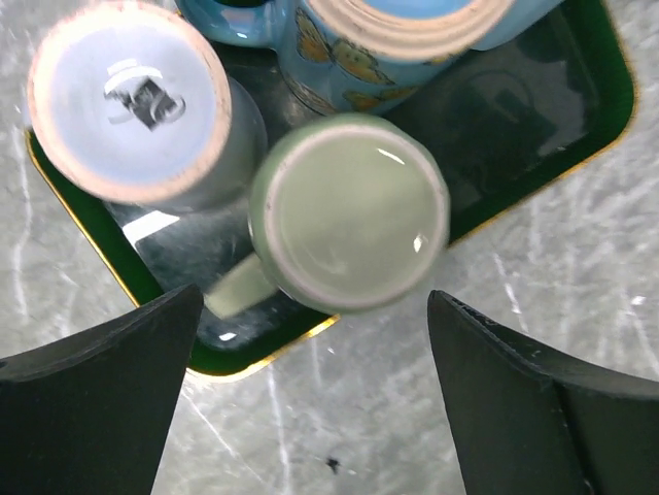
<question>open gripper how much for the smaller mug at (x=348, y=198) in centimetres? Answer in a sentence.</question>
<answer>The span of the smaller mug at (x=348, y=198) from edge to edge is 7.9 cm.</answer>
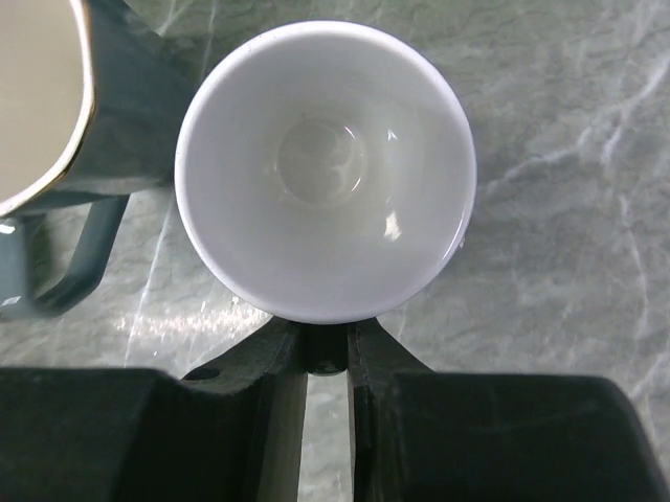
<question>open gripper how much for the mug at (x=327, y=166) in centimetres? Answer in a sentence.</question>
<answer>The span of the mug at (x=327, y=166) from edge to edge is 6.8 cm.</answer>
